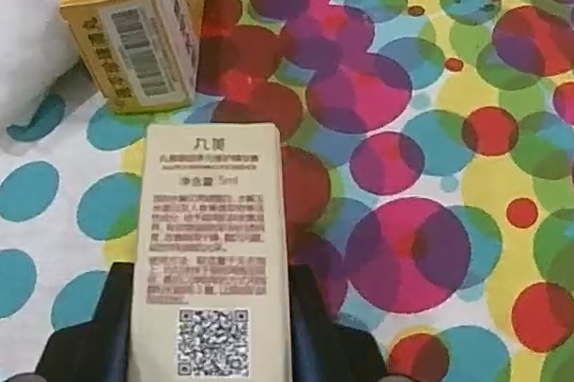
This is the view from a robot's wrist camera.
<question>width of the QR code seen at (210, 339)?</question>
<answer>around 1.3cm</answer>
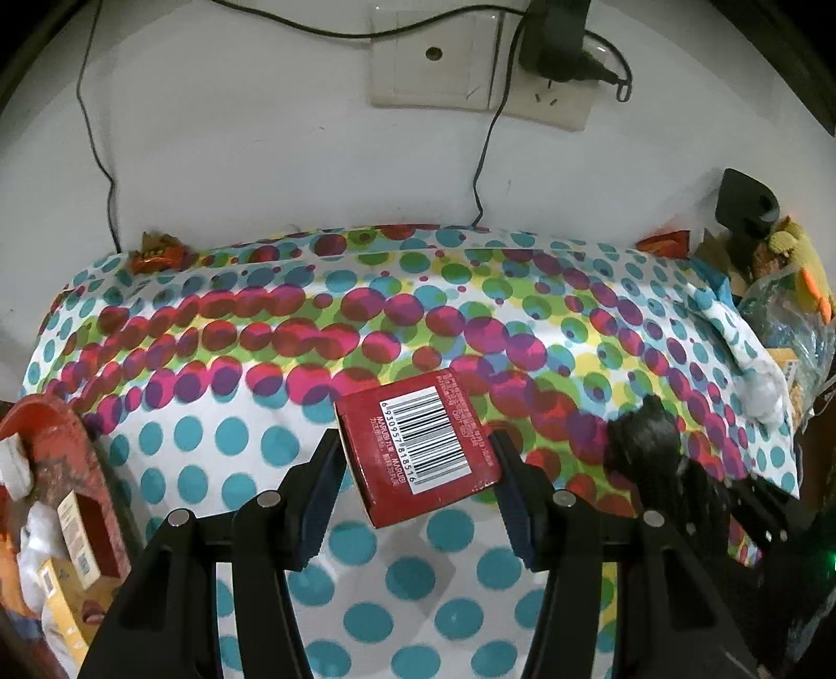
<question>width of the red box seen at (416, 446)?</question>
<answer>around 4.5cm</answer>
